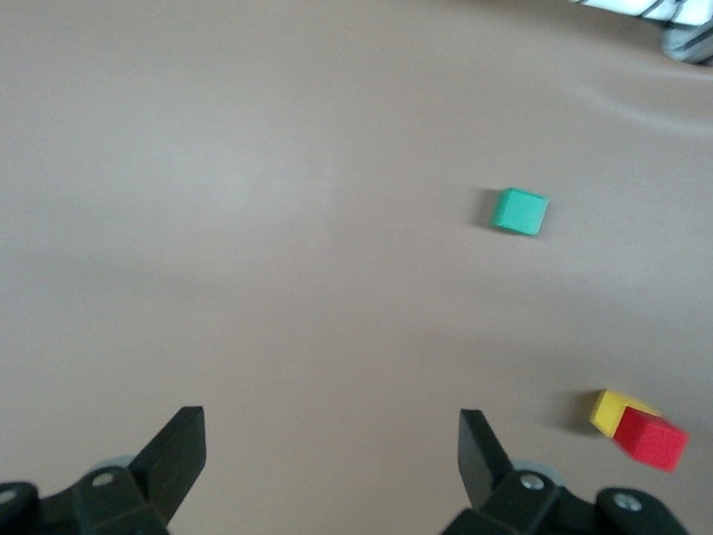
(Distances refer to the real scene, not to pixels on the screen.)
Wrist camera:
Point (362, 292) and point (377, 331) are 5.9 cm apart.
In camera coordinates, point (645, 483) has a depth of 60.4 cm.
The direct distance between point (552, 447) and point (645, 483) works out to 14.0 cm.
Measured from the camera, point (377, 331) is 60.9 cm away.
The depth of point (472, 276) is 59.1 cm.
In this image, the depth of point (126, 459) is roughly 66.0 cm.
From the look of it, point (552, 447) is 60.8 cm from the camera.
